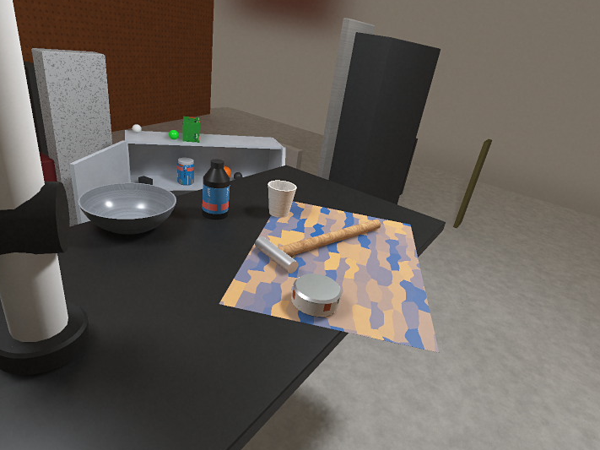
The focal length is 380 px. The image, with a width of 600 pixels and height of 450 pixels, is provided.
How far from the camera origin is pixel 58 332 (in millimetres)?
485

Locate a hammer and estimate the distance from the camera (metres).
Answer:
(310, 244), 0.819 metres

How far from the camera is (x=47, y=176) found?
1.605m

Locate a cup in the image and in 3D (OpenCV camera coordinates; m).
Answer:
(280, 197), at (-0.047, -0.065, 0.933)

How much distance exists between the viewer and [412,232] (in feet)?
3.273

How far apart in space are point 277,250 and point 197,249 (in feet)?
0.534

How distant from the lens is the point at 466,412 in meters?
1.565

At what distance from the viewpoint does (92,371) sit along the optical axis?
481 mm

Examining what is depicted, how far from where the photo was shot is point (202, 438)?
1.386 feet

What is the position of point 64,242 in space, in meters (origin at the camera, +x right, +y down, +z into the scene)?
(-0.270, 0.020, 0.443)

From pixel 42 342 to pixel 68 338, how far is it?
0.027 m

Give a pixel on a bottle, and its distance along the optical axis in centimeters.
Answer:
(216,191), 87.2 centimeters

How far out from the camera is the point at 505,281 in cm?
259.7

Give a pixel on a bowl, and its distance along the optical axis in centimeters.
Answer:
[127, 207], 86.7 centimeters

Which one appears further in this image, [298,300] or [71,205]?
[71,205]

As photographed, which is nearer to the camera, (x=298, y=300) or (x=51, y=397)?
(x=51, y=397)

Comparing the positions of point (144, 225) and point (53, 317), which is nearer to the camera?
point (53, 317)

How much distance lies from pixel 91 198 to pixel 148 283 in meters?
0.283

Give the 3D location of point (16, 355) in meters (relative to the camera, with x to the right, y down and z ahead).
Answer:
(-0.332, 0.152, 0.448)

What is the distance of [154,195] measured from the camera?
87.9 centimetres

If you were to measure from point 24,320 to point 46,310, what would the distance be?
2.4 cm
